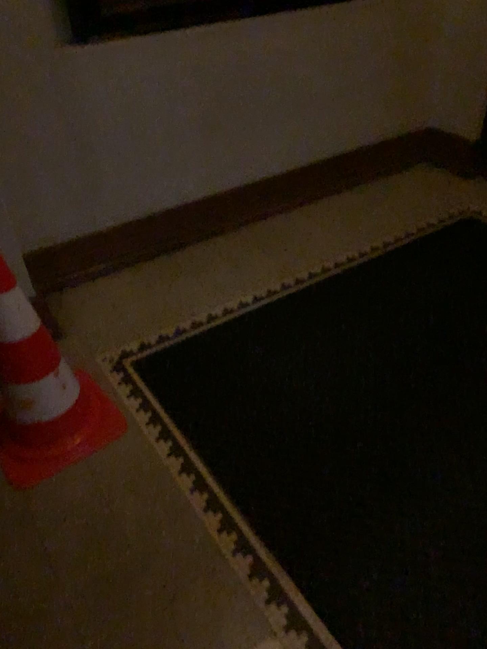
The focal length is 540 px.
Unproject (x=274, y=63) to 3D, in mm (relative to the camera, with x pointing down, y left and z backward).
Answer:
(-1213, -150, -2559)

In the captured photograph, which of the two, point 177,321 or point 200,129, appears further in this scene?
point 200,129

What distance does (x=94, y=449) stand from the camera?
5.81 ft

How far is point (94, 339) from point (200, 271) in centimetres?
65

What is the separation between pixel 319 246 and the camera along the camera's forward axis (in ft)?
8.98

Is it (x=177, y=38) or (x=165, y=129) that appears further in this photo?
(x=165, y=129)

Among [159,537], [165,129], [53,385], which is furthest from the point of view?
[165,129]

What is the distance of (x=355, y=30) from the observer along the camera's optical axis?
2730mm

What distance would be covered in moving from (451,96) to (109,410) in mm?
2672

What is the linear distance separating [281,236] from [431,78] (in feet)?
4.59

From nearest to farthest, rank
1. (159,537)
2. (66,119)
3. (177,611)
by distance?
(177,611) → (159,537) → (66,119)

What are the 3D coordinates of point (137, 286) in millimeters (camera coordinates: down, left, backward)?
(-146, 494, -2514)

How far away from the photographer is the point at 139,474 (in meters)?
1.69

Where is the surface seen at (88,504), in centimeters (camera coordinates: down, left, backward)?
(56, 46, -161)

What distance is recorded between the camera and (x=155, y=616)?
134 cm

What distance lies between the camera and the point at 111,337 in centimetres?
221

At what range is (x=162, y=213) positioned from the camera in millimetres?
2637

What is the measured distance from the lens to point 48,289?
2432 mm

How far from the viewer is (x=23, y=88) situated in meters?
2.02

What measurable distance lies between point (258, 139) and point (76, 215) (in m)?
1.01

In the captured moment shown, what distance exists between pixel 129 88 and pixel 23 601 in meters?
1.89

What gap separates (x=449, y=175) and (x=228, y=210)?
1.46 metres

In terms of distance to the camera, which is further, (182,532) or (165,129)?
(165,129)
